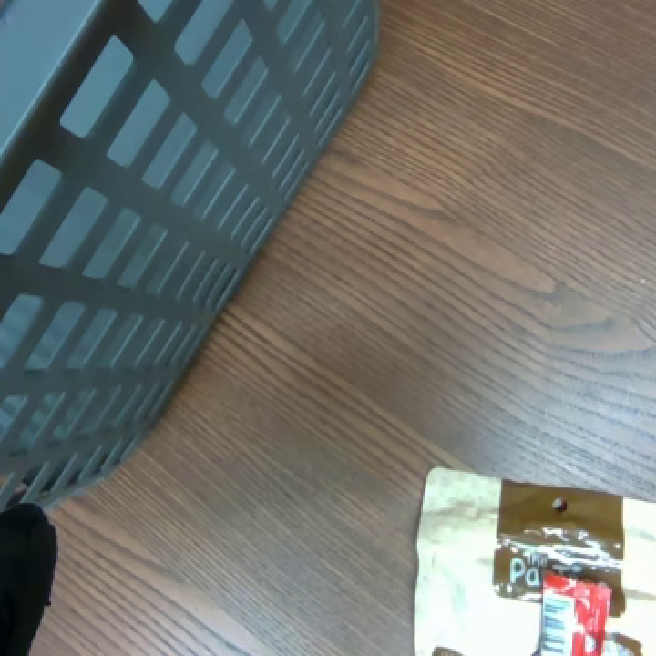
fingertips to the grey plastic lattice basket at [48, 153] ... 11.7 centimetres
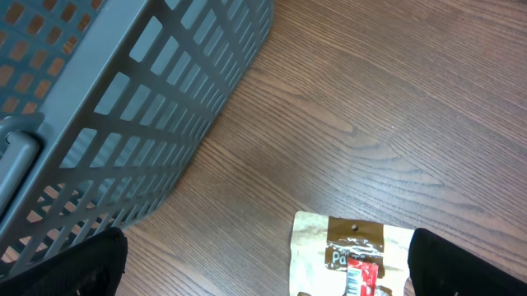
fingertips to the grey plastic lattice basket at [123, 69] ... 11.7 centimetres
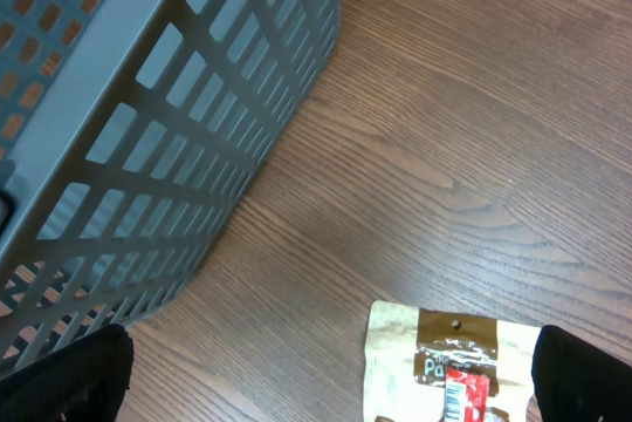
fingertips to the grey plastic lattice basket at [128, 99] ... 11.7 centimetres
